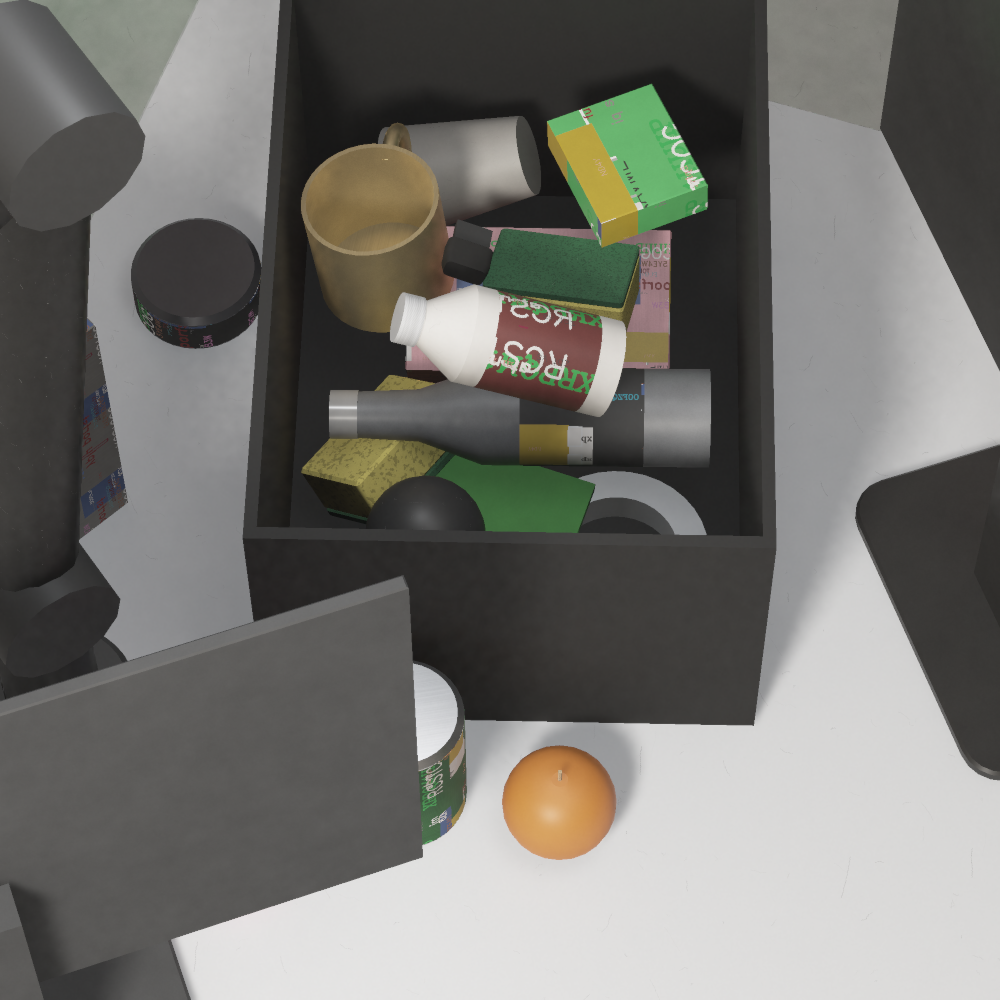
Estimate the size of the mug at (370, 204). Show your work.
True size ≈ 10.0 cm
Edge pixels: (356, 146), (396, 303)
Size in the image = √((396 - 356)² + (303 - 146)²) = 162 px
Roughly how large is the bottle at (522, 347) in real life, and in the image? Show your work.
True size ≈ 13.7 cm
Edge pixels: (393, 316), (620, 371)
Size in the image = √((620 - 393)² + (371 - 316)²) = 234 px
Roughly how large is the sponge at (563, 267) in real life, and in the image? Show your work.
True size ≈ 9.2 cm
Edge pixels: (496, 246), (638, 290)
Size in the image = √((638 - 496)² + (290 - 246)²) = 149 px
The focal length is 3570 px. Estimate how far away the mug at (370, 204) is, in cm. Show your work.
Depth = focal length · true size / size in the image = 3570 · 10.0 / 162 = 220.4 cm
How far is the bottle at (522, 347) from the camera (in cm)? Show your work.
Depth = focal length · true size / size in the image = 3570 · 13.7 / 234 = 209.0 cm
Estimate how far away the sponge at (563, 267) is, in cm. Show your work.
Depth = focal length · true size / size in the image = 3570 · 9.2 / 149 = 220.4 cm
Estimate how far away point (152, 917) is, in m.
1.930
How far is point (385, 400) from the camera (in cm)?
216.6
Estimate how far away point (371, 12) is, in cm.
222.3
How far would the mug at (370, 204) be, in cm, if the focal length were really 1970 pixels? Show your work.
Depth = focal length · true size / size in the image = 1970 · 10.0 / 162 = 121.6 cm
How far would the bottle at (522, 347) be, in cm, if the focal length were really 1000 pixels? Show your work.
Depth = focal length · true size / size in the image = 1000 · 13.7 / 234 = 58.5 cm
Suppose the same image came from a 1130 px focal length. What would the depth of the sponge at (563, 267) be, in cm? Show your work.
Depth = focal length · true size / size in the image = 1130 · 9.2 / 149 = 69.8 cm
